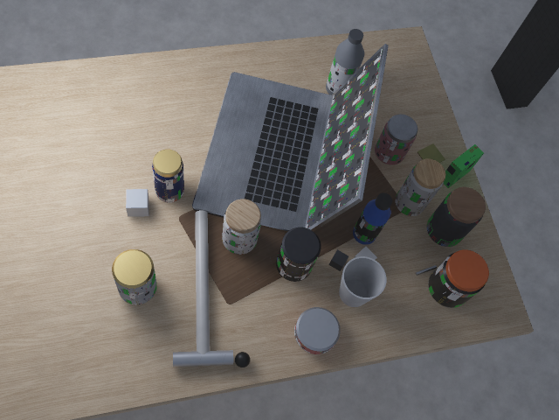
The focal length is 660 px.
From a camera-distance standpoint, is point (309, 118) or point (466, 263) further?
point (309, 118)

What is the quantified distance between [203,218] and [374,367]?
963 mm

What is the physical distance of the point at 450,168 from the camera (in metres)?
1.39

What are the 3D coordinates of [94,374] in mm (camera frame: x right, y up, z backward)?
(-336, -298, -1193)

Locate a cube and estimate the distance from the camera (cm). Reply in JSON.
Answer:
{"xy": [338, 260], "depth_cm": 131.2}

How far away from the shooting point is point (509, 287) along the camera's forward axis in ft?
4.46

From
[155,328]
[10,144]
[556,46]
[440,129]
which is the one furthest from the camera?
[556,46]

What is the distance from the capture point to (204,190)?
4.451 feet

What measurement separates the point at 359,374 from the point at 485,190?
0.82 m

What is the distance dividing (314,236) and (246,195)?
201mm

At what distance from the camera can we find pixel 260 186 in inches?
54.13

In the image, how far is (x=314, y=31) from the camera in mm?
2557

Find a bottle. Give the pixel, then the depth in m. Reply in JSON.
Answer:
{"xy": [346, 60], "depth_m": 1.390}

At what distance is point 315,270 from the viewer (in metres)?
1.33

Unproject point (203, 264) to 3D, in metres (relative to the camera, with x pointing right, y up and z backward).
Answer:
(-0.149, -0.106, -1.274)

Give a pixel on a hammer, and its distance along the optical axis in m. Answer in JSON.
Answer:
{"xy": [202, 307], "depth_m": 1.238}

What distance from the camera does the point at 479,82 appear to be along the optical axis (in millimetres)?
2544

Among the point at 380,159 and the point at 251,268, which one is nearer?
the point at 251,268

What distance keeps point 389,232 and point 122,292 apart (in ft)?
1.83

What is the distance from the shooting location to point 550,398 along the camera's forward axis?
2052 mm
